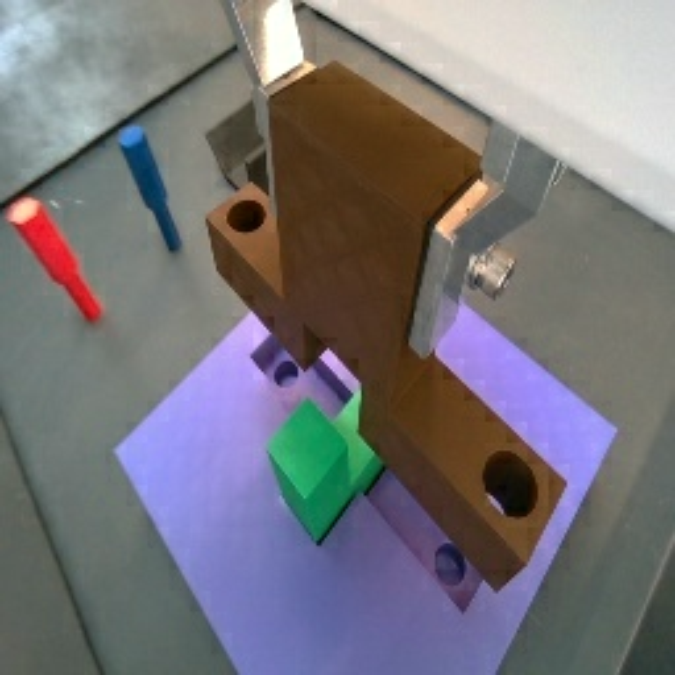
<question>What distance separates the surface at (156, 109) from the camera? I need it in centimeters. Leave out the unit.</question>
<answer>54.6</answer>
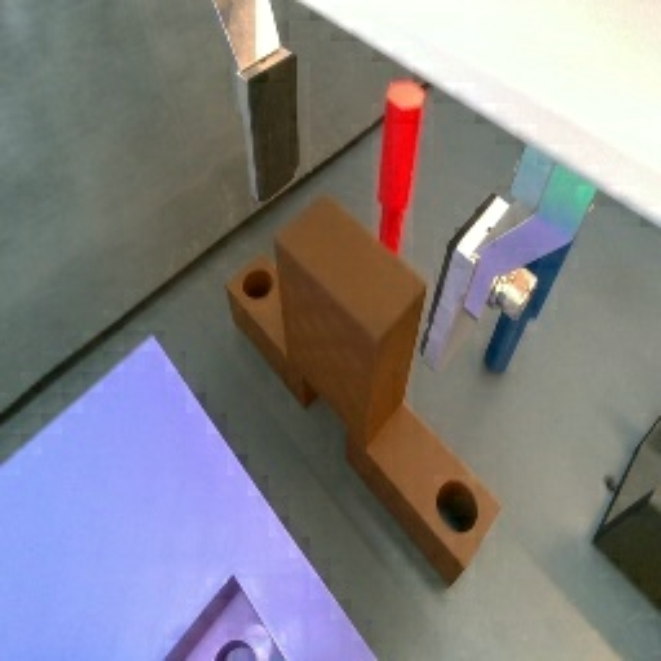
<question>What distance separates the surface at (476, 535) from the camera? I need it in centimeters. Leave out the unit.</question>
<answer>18.2</answer>
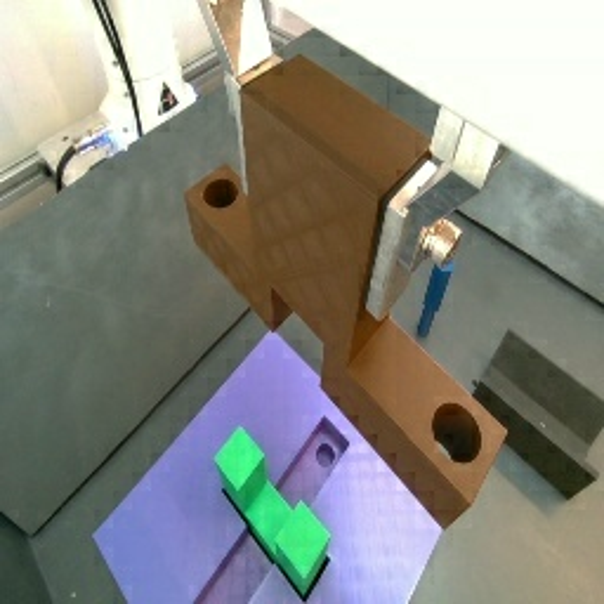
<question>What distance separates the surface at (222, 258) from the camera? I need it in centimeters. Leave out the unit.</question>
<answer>22.1</answer>
